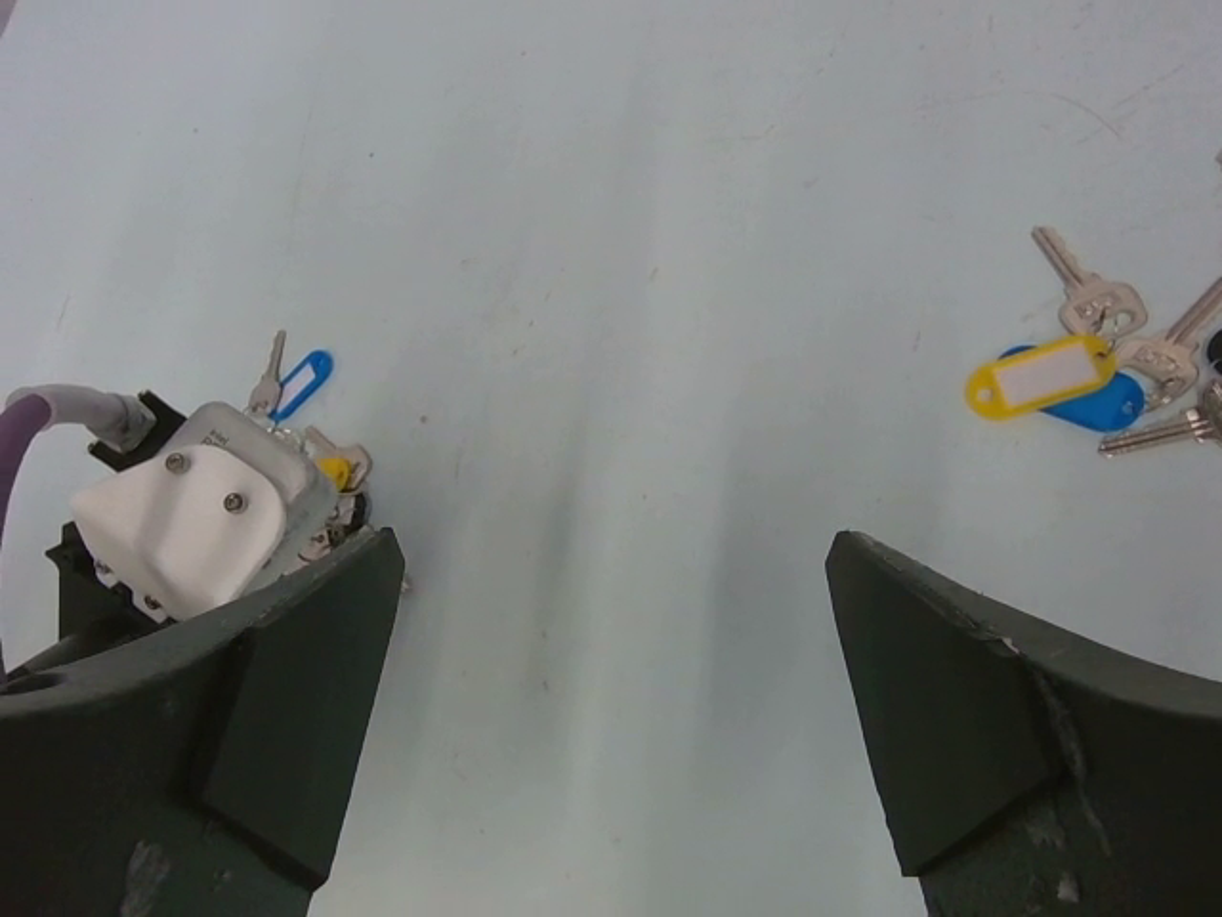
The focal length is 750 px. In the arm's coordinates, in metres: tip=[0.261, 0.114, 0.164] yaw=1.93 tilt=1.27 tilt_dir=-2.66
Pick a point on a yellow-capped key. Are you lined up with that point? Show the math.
Yellow-capped key: pixel (1041, 377)
Going straight down, the gripper lands at: (772, 636)
Offset right in the image ≈ 0.104 m
Offset up in the image ≈ 0.084 m
Image right, in the arm's axes = (cos(yaw), sin(yaw)) = (cos(1.93), sin(1.93)) = (-0.352, 0.936)
Image up, in the arm's axes = (-sin(yaw), cos(yaw)) = (-0.936, -0.352)
Move = offset right × image right + offset up × image up = 0.104 × (-0.352, 0.936) + 0.084 × (-0.936, -0.352) = (-0.115, 0.068) m
Goal = tip + move = (0.261, 0.114) + (-0.115, 0.068) = (0.146, 0.182) m
Length of the move = √((-0.115)² + 0.068²) = 0.134 m
Lined up (within 0.02 m)? 0.134 ≥ 0.02, so no
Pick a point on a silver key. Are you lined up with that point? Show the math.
Silver key: pixel (1190, 419)
Going straight down, the gripper lands at: (772, 636)
Offset right in the image ≈ 0.146 m
Offset up in the image ≈ 0.063 m
Image right, in the arm's axes = (cos(yaw), sin(yaw)) = (cos(1.93), sin(1.93)) = (-0.352, 0.936)
Image up, in the arm's axes = (-sin(yaw), cos(yaw)) = (-0.936, -0.352)
Move = offset right × image right + offset up × image up = 0.146 × (-0.352, 0.936) + 0.063 × (-0.936, -0.352) = (-0.110, 0.114) m
Goal = tip + move = (0.261, 0.114) + (-0.110, 0.114) = (0.151, 0.228) m
Length of the move = √((-0.110)² + 0.114²) = 0.158 m
Lined up (within 0.02 m)? 0.158 ≥ 0.02, so no
